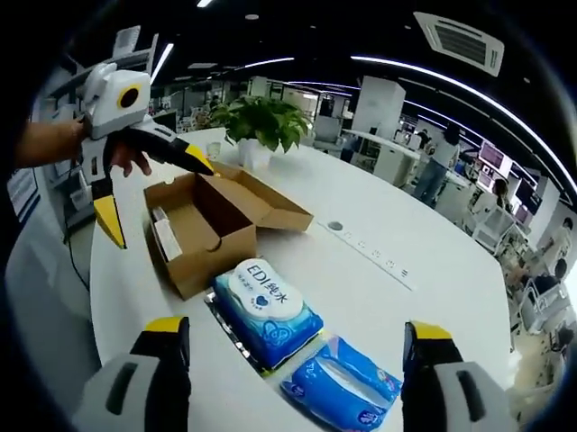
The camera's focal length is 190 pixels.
(1) The spot at pixel (344, 115) or the blue soft tissue pack seen at (345, 387): which one is farther away from the camera? Return JSON.
Solution: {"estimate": "spot at pixel (344, 115)"}
(2) Please tell me the depth of the spot at pixel (381, 167) as seen from the camera. I need it in mm. Return JSON.
Solution: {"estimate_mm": 2783}
(3) Say the depth of the green potted plant seen at (262, 126). I need it in mm. Return JSON.
Solution: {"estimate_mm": 590}
(4) What's nearer the camera in this picture, the open brown cardboard shoe box seen at (212, 225) or the blue-and-white wet wipes pack seen at (268, 310)? Return JSON.
Solution: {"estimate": "blue-and-white wet wipes pack"}
(5) Need depth of the round white table seen at (424, 297) from the camera. I need it in mm. Return JSON.
Solution: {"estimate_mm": 333}
(6) Tell me if the spot at pixel (167, 95) is farther away than the spot at pixel (191, 197). Return JSON.
Solution: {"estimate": true}
